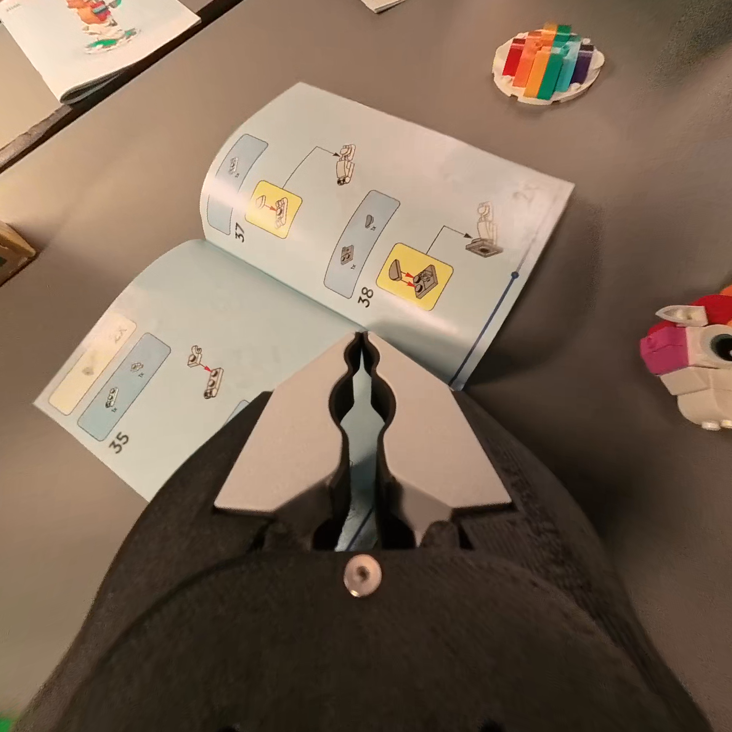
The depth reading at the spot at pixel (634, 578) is 0.119 m.
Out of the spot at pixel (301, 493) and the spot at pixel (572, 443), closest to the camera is the spot at pixel (301, 493).
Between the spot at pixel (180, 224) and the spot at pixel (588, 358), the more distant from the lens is the spot at pixel (180, 224).
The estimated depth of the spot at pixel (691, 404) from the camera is 0.125 m.
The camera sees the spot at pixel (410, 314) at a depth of 0.146 m.
